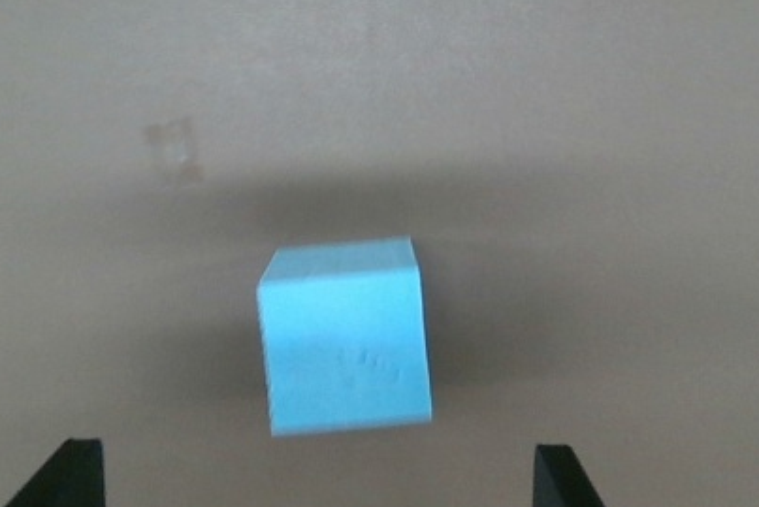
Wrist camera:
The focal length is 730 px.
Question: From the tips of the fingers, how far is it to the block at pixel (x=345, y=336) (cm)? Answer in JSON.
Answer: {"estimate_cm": 12.0}

